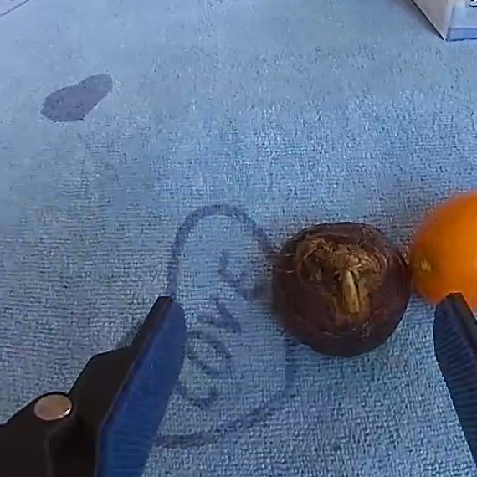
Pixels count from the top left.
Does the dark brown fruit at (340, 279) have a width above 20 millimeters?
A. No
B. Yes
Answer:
B.
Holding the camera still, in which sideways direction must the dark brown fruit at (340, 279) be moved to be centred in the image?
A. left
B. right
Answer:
A.
